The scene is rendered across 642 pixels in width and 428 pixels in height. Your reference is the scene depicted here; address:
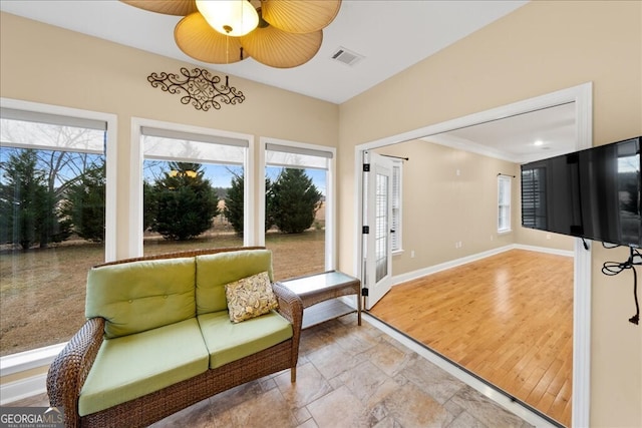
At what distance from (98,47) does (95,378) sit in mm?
2499

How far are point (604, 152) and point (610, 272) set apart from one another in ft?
2.28

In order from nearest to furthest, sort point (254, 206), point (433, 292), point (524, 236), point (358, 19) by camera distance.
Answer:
point (358, 19) < point (254, 206) < point (433, 292) < point (524, 236)

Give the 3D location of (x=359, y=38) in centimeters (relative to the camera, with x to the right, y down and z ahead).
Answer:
(33, -149, 201)

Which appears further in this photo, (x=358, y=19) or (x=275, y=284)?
(x=275, y=284)

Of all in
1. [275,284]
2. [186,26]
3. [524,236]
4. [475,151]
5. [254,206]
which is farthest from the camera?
[524,236]

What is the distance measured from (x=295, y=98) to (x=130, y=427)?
3231 millimetres

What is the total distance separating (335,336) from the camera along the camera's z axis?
2539mm

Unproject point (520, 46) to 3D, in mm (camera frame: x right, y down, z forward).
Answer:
(1406, -1183, 1671)

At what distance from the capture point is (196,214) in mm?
2477

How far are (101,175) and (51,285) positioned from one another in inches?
38.8

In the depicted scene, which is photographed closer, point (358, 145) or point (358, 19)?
point (358, 19)

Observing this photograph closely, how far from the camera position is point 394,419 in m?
1.58

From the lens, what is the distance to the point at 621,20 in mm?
1293

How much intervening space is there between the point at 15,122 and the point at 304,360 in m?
3.01

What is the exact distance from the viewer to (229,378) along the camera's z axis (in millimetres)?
1622

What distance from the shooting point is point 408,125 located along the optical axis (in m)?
2.45

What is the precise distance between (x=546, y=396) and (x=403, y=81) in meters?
2.96

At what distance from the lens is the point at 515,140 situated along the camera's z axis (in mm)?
4988

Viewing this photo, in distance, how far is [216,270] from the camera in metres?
2.10

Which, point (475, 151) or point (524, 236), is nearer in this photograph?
point (475, 151)

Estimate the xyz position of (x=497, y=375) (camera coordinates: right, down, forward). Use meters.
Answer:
(1.47, 1.35, 1.97)

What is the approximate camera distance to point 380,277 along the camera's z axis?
3.49m
